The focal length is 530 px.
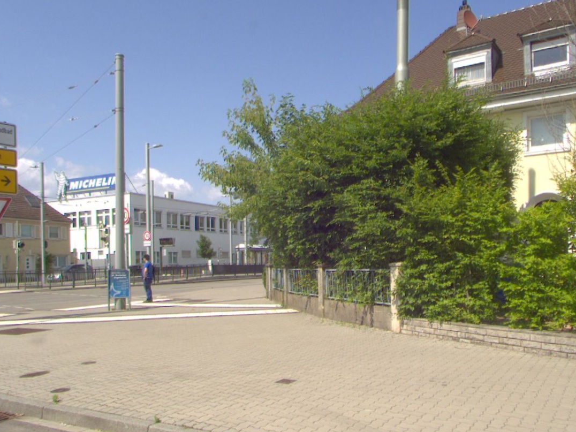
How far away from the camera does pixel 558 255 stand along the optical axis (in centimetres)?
721

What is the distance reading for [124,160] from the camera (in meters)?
17.1

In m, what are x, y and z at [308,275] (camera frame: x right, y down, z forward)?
(0.54, 1.49, 13.51)

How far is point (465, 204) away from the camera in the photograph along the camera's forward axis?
8382mm

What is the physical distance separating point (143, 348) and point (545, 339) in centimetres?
613

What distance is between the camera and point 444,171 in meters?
10.2

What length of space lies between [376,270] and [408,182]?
5.97ft

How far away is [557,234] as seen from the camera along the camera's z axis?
6963 mm

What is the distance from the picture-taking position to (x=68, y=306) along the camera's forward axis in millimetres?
19082

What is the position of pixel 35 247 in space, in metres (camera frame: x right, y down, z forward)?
(-25.27, 3.03, 53.36)

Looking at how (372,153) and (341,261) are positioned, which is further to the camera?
(341,261)

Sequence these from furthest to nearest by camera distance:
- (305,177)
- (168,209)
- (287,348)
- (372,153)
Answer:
1. (168,209)
2. (305,177)
3. (372,153)
4. (287,348)

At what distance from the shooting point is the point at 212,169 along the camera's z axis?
1614cm

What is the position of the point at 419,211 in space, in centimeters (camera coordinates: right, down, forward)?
(223, -7, 879)

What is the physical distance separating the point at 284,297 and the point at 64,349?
7.80 m

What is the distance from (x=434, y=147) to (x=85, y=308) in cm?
1309

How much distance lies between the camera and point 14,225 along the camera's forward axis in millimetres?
51569

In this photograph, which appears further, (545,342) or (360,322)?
(360,322)

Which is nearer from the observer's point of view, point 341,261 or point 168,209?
point 341,261

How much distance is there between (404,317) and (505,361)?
2.79m

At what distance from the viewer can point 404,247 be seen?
9.51 m

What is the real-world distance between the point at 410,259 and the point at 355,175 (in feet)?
7.17

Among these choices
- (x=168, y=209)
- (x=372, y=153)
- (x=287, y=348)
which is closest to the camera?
(x=287, y=348)
